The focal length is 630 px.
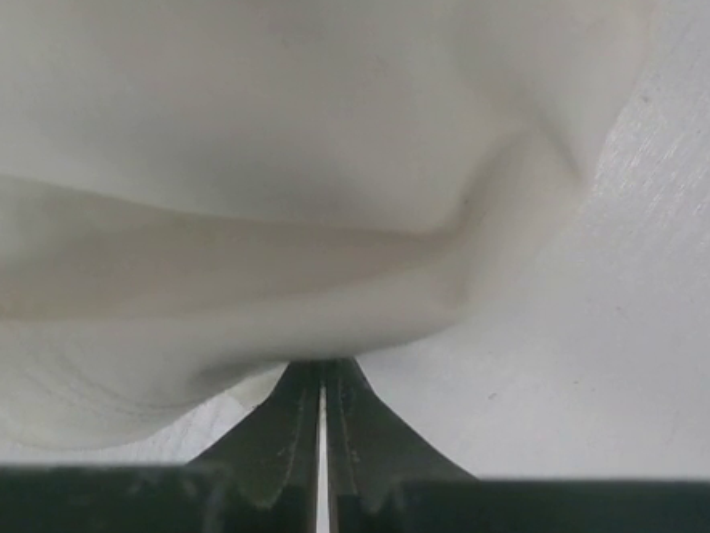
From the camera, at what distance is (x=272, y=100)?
0.125 m

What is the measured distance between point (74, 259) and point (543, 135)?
0.341ft

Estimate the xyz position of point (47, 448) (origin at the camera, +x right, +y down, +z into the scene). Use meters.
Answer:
(-0.080, 0.048, 0.158)

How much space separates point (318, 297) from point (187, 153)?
4.1 centimetres

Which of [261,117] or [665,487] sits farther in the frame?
[261,117]

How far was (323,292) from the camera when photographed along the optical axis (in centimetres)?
13.8

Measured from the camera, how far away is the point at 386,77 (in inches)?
4.91

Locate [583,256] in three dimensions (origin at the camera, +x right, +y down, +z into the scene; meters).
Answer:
(0.050, -0.002, 0.141)

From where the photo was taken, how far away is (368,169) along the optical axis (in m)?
0.131

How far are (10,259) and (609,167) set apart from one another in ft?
0.429

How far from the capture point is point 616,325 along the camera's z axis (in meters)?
0.148

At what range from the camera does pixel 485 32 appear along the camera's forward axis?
4.79 inches

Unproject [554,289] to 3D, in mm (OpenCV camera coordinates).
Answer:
(45, 5, 144)

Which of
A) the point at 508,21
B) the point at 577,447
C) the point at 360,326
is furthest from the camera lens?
the point at 577,447

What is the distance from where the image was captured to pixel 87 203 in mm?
137

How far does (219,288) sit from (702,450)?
12.9cm

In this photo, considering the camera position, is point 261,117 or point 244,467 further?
point 261,117

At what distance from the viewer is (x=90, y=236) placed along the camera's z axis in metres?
0.138

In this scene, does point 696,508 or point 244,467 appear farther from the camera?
point 244,467

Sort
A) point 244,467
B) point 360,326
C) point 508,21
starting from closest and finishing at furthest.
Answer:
point 244,467 → point 508,21 → point 360,326

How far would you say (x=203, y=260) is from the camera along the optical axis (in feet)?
0.451

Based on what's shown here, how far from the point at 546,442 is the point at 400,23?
4.26 inches

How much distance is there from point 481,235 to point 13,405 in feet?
0.385
